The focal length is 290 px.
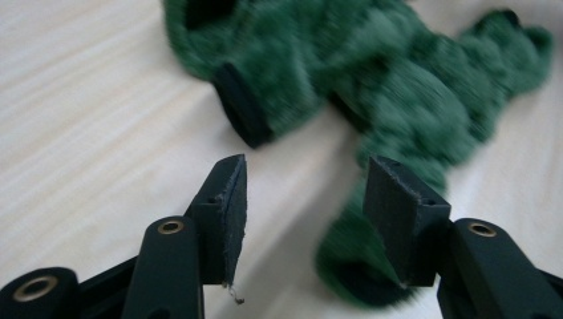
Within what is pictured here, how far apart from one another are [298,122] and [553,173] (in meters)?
0.17

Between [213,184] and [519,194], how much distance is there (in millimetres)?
186

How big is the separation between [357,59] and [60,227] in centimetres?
17.5

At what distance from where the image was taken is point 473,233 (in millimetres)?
65

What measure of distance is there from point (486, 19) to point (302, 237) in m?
0.21

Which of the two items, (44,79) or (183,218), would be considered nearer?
(183,218)

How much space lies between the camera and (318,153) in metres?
0.17

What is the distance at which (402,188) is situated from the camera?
0.253 ft

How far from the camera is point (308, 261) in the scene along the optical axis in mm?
141

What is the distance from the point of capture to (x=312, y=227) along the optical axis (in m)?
0.15

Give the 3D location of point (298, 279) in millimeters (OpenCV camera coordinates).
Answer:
(8, 57, 137)

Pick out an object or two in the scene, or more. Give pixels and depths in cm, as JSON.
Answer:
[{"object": "cloth", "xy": [399, 85], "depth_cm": 15.4}]

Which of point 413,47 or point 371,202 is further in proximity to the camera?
point 413,47

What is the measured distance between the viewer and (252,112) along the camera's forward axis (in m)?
0.15

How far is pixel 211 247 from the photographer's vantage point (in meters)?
0.07

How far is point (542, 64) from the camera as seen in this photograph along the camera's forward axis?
204 mm

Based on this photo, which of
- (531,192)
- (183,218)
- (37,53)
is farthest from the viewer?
(37,53)

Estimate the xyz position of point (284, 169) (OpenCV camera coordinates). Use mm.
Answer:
(2, 6, 166)
